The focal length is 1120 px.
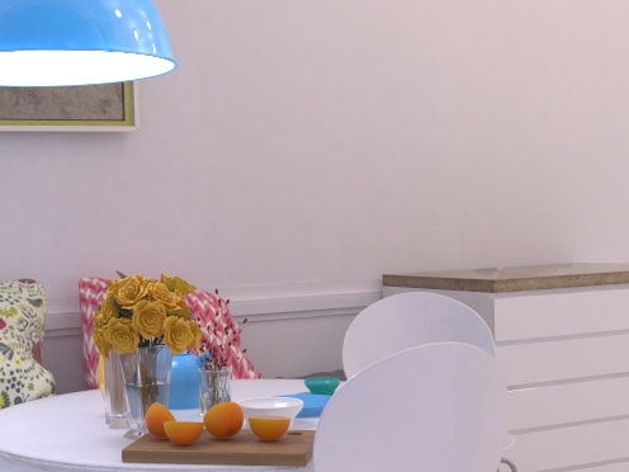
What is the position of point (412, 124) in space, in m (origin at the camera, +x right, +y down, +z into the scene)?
(0.39, -0.45, 4.60)

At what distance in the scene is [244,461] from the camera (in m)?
2.03

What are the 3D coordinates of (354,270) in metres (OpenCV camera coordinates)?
(0.15, 0.14, 4.45)

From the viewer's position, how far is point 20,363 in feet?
10.8

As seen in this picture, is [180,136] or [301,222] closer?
[180,136]

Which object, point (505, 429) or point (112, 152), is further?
point (112, 152)

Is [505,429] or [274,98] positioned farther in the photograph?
[274,98]

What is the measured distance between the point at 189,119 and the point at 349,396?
89.2 inches

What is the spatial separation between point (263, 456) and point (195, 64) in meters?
2.34

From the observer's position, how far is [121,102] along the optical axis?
387 cm

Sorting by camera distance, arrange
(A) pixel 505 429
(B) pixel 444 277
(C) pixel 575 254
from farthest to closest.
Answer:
(C) pixel 575 254, (B) pixel 444 277, (A) pixel 505 429

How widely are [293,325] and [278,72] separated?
3.15 feet

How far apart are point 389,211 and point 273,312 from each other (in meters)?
0.67

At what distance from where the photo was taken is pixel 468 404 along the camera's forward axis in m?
2.09

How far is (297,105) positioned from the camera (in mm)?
4319

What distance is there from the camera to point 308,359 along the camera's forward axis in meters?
4.34

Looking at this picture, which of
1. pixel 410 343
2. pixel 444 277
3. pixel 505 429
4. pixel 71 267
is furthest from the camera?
pixel 444 277

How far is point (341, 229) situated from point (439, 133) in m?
0.61

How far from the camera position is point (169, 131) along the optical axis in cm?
404

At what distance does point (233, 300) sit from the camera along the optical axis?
416 centimetres

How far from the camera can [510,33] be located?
486 cm

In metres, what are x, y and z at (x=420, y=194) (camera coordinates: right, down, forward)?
(0.42, -0.17, 4.62)

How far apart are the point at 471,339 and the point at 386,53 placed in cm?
159
